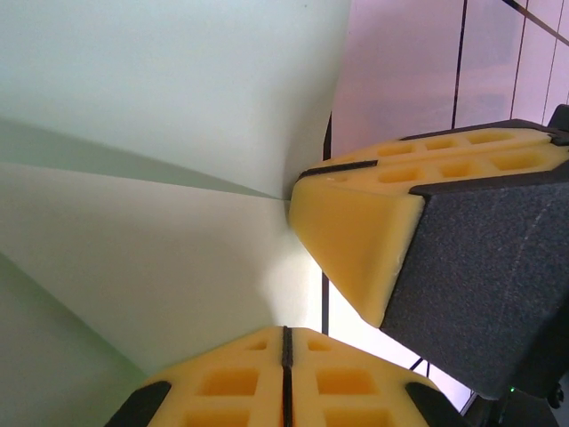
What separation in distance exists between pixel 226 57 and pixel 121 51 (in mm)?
24

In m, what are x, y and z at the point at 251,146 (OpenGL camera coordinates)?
(-0.008, 0.018, -0.091)

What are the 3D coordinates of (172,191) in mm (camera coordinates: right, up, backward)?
(-24, 5, -77)

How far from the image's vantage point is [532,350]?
0.252ft

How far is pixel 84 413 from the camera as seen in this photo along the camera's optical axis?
0.239ft

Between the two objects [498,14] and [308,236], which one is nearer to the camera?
[308,236]

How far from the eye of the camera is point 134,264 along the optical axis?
0.240 ft

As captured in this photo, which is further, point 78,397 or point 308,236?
point 308,236

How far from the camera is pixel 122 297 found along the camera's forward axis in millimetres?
72

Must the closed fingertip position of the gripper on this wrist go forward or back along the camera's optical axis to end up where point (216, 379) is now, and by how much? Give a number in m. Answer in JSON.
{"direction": "back", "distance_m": 0.022}

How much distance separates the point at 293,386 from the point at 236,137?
0.058 m

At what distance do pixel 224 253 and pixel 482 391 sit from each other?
70mm

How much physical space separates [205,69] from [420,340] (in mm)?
79

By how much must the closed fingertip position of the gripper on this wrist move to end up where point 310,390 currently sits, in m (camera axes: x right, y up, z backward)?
(0.004, 0.003, 0.031)

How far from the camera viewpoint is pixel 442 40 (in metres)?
0.154

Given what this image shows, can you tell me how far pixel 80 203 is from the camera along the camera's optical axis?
64mm

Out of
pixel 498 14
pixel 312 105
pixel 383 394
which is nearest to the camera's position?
pixel 383 394

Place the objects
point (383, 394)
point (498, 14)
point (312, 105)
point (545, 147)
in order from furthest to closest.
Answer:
1. point (498, 14)
2. point (312, 105)
3. point (545, 147)
4. point (383, 394)

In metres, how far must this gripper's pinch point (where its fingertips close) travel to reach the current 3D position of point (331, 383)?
0.023

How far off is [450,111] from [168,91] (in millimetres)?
147

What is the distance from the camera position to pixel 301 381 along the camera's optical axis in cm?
6.5

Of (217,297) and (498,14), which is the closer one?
(217,297)

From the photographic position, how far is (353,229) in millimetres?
82

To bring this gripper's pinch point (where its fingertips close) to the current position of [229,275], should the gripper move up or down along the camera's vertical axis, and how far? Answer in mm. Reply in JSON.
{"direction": "up", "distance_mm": 19}

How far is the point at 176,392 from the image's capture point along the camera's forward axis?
62 mm

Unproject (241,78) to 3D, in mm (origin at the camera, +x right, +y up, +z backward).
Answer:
(-10, 33, -86)
